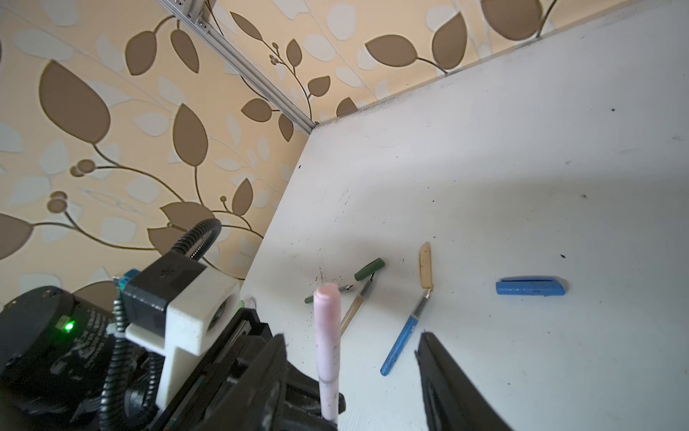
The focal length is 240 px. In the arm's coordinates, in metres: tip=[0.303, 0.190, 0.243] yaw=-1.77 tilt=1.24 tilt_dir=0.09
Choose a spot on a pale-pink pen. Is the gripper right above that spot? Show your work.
Pale-pink pen: pixel (328, 353)
Where the gripper would land: (499, 385)
Error right in the image ≈ -0.028 m
Error up in the image ≈ 0.002 m
Image right, in the arm's axes = (cos(yaw), sin(yaw)) = (cos(-1.77), sin(-1.77)) = (-0.198, -0.980)
Image up, in the arm's axes = (-sin(yaw), cos(yaw)) = (0.980, -0.198)
Move = error right · image right + error up · image up = -0.028 · (-0.198, -0.980) + 0.002 · (0.980, -0.198) = (0.008, 0.027) m
New position = tip + move = (0.303, 0.190) + (0.008, 0.027) = (0.311, 0.217) m
Distance to move = √(0.008² + 0.027²) = 0.028 m
Lined up (within 0.02 m)? 0.028 ≥ 0.02, so no
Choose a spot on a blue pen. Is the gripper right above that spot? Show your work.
Blue pen: pixel (412, 320)
Where the gripper would land: (499, 385)
Error right in the image ≈ -0.077 m
Error up in the image ≈ 0.069 m
Image right, in the arm's axes = (cos(yaw), sin(yaw)) = (cos(-1.77), sin(-1.77)) = (-0.198, -0.980)
Image up, in the arm's axes = (-sin(yaw), cos(yaw)) = (0.980, -0.198)
Move = error right · image right + error up · image up = -0.077 · (-0.198, -0.980) + 0.069 · (0.980, -0.198) = (0.083, 0.062) m
New position = tip + move = (0.303, 0.190) + (0.083, 0.062) = (0.386, 0.252) m
Distance to move = √(0.083² + 0.062²) = 0.104 m
Lined up (within 0.02 m)? 0.104 ≥ 0.02, so no
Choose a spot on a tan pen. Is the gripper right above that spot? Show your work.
Tan pen: pixel (355, 306)
Where the gripper would land: (499, 385)
Error right in the image ≈ -0.174 m
Error up in the image ≈ 0.107 m
Image right, in the arm's axes = (cos(yaw), sin(yaw)) = (cos(-1.77), sin(-1.77)) = (-0.198, -0.980)
Image up, in the arm's axes = (-sin(yaw), cos(yaw)) = (0.980, -0.198)
Move = error right · image right + error up · image up = -0.174 · (-0.198, -0.980) + 0.107 · (0.980, -0.198) = (0.139, 0.149) m
New position = tip + move = (0.303, 0.190) + (0.139, 0.149) = (0.442, 0.339) m
Distance to move = √(0.139² + 0.149²) = 0.204 m
Lined up (within 0.02 m)? 0.204 ≥ 0.02, so no
